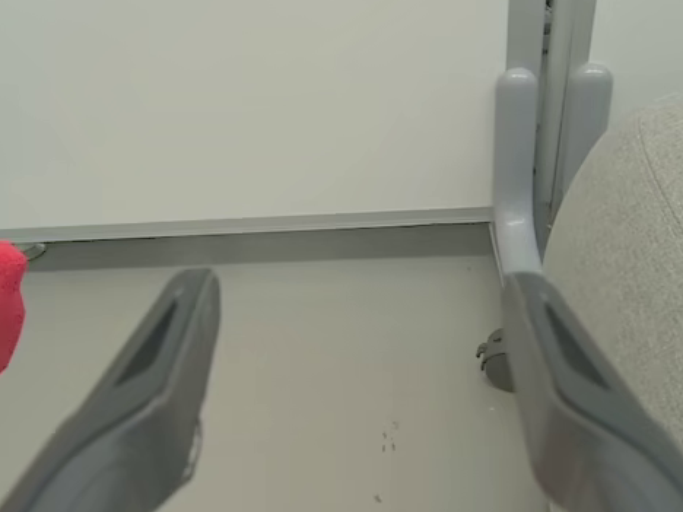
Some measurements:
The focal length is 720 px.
Prompt: Distance from the point at (374, 207) to the point at (635, 266)? Report lengths in centimetres. Roughly is fine.
Response: 48

Prompt: Guess how far the point at (139, 82) is from the lens. Report lengths in centimetres. Roughly is fine.
Response: 74

Prompt: How far is the point at (276, 266) located from the point at (139, 82)? Report lengths in centimetres. Roughly is fine.
Response: 28

Prompt: Compared to the point at (610, 390), how much farther from the lens is the point at (635, 266)? Report lengths in centimetres. Roughly is fine.
Response: 26

Prompt: Kindly provide the distance between the point at (602, 420) and the point at (210, 21). Report lengths in centimetres. Roughly is fine.
Response: 68

